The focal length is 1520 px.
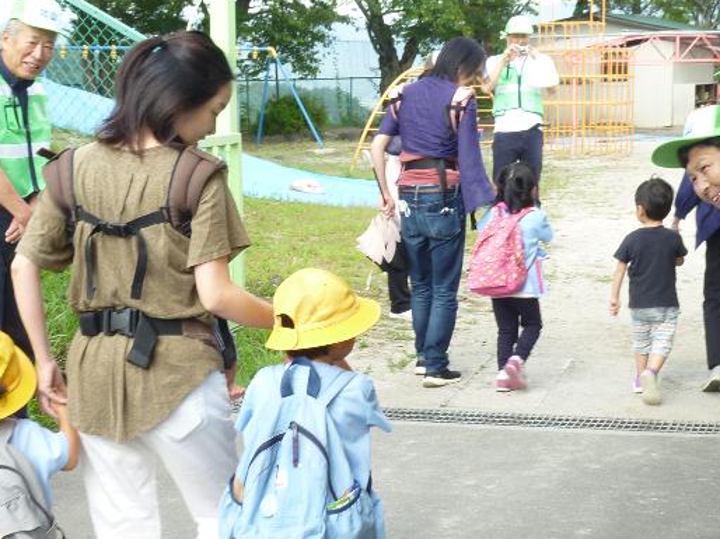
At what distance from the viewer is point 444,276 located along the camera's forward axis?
8220 millimetres

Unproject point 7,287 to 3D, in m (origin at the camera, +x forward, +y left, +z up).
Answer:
(6.57, 1.52, -0.08)

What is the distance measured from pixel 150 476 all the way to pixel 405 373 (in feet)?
15.0

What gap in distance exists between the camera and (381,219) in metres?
8.83

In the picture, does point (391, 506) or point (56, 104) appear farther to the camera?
point (56, 104)

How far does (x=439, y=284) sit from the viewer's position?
823cm

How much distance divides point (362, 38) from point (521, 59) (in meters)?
31.8

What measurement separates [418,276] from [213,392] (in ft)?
14.1

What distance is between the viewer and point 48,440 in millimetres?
4131

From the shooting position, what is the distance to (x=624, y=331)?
979 centimetres

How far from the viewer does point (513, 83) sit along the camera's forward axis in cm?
1124

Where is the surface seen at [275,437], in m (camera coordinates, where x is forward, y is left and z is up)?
(3.71, 0.21, -0.41)

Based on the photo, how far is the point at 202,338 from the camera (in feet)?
13.3

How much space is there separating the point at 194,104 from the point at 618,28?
45329 millimetres

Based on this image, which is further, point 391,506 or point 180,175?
point 391,506

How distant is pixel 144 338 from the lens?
397cm

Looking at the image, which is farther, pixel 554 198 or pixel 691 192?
pixel 554 198

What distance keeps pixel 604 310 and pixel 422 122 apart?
296cm

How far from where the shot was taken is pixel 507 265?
7.96 meters

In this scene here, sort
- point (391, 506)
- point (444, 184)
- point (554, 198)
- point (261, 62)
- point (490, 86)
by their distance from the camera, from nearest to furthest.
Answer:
point (391, 506) < point (444, 184) < point (490, 86) < point (554, 198) < point (261, 62)

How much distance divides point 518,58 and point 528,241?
150 inches

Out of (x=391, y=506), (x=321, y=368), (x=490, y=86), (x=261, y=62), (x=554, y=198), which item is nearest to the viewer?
(x=321, y=368)

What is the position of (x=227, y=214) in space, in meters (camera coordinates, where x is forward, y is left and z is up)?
(3.96, 0.34, 0.14)
